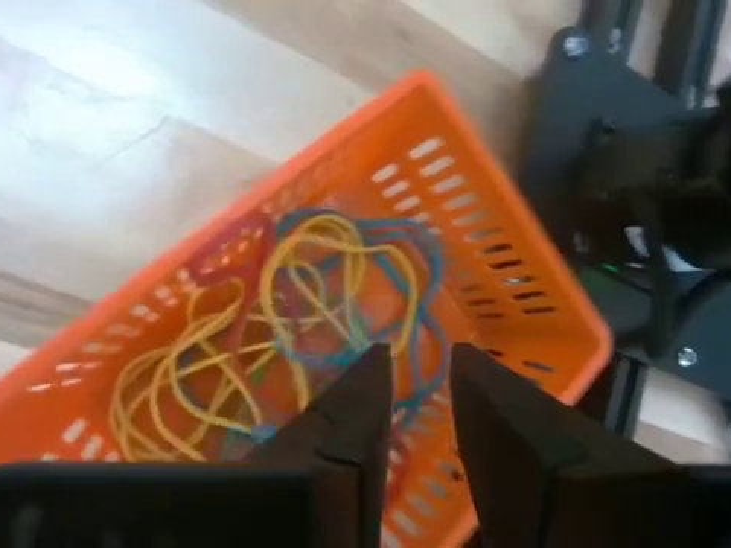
how about the orange bin at <495, 229>, up or down from the gripper axis in the gripper cam? Answer in JSON. Answer: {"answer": "up"}
Say whether the arm needs to shift left or right to align with the orange bin at <495, 229>. Answer in JSON. Answer: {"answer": "right"}
The orange bin at <495, 229>: still ahead of the fingertips after they advance 200 mm in the direction they face? Answer in JSON. Answer: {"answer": false}
